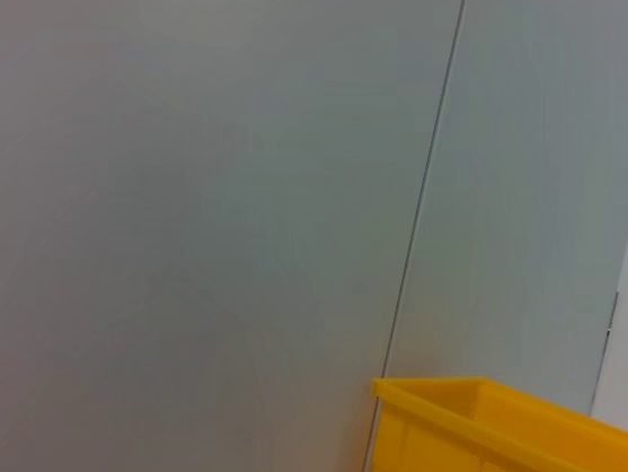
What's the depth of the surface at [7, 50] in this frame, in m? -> 0.310 meters.
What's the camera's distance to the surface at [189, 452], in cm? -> 41.6 centimeters.
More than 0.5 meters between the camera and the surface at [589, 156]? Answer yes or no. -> Yes.
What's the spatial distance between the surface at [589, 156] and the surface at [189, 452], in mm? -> 498 millimeters.
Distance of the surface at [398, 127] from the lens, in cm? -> 49.3 centimeters.
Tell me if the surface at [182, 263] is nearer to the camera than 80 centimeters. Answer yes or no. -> Yes.
